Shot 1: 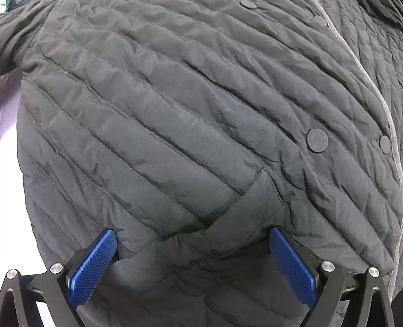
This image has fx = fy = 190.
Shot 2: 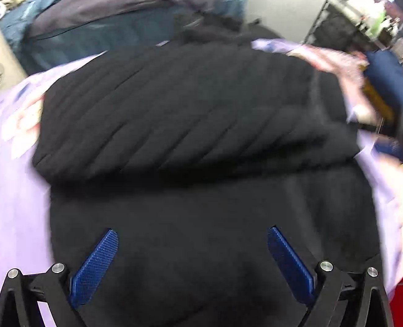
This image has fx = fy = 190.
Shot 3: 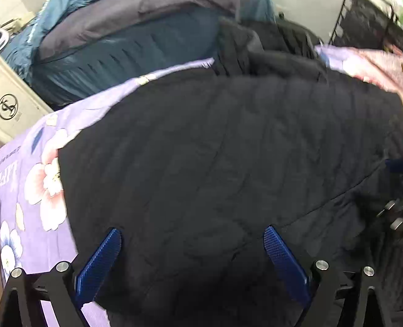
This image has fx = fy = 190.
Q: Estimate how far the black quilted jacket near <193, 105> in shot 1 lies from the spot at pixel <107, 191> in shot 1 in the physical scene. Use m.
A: 0.08 m.
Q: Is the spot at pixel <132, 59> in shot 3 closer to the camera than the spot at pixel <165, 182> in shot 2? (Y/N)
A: N.
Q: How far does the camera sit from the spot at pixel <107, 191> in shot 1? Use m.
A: 0.11 m.
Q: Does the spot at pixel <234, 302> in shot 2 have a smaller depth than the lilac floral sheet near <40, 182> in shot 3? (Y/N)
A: Y.
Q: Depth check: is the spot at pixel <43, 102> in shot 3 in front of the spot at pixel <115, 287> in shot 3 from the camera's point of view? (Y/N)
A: N.
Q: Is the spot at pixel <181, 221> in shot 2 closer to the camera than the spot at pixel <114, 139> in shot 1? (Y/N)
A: N.
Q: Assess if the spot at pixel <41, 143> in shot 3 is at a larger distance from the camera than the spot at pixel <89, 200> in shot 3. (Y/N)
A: Y.
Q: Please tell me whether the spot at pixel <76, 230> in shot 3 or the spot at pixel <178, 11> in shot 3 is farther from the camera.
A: The spot at pixel <178, 11> in shot 3.
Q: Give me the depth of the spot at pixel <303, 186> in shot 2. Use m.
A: 0.22 m.
